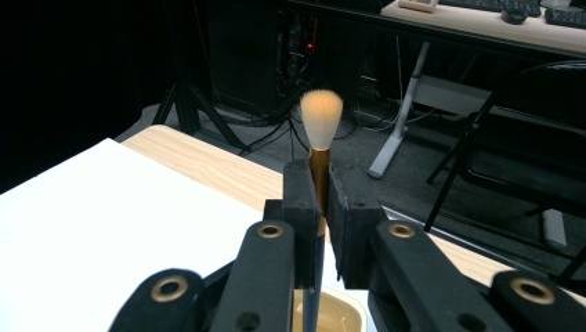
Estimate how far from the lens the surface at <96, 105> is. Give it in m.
1.23 metres
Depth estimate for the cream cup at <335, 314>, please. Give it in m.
0.24 metres
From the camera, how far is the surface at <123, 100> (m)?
1.35 metres
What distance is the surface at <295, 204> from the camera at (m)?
0.08 metres
